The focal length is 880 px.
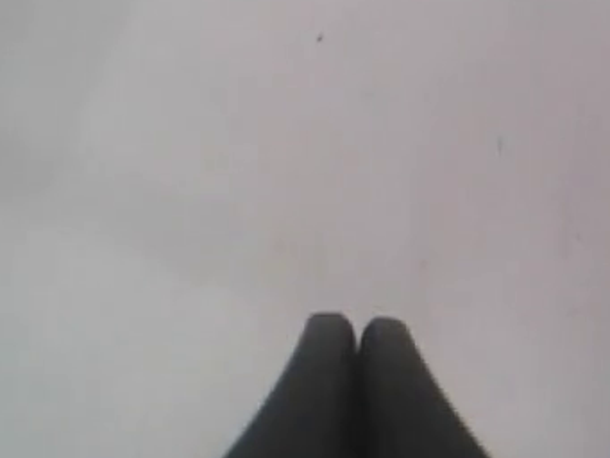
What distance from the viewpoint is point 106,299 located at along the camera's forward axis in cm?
31.0

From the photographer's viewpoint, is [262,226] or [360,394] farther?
[262,226]

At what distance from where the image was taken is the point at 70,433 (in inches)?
11.99

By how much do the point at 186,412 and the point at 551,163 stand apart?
0.647ft

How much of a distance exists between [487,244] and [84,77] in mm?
181

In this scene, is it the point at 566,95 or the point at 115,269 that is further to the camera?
the point at 566,95

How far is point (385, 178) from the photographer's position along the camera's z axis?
36.0cm

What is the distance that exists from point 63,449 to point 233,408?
6.0 centimetres

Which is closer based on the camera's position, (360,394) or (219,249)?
(360,394)

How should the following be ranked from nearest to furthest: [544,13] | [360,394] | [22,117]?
1. [360,394]
2. [22,117]
3. [544,13]

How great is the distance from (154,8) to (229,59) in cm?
3.3

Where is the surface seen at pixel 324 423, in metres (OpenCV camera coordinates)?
(0.002, 0.021, 0.097)

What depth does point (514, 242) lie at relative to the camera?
0.388 m

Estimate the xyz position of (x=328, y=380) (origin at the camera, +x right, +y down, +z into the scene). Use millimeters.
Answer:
(3, 18, 107)

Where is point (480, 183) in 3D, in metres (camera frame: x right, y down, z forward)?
(0.077, -0.020, 0.380)

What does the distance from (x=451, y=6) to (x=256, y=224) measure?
13.2 cm

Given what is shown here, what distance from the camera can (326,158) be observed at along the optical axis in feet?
1.143

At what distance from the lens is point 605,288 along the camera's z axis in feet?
1.343

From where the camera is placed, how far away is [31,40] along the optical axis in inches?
11.86

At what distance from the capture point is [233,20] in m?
0.332

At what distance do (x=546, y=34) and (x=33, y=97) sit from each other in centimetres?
22.8

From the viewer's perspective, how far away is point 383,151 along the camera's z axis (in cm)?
36.0

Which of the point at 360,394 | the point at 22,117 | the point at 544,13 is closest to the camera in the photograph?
the point at 360,394
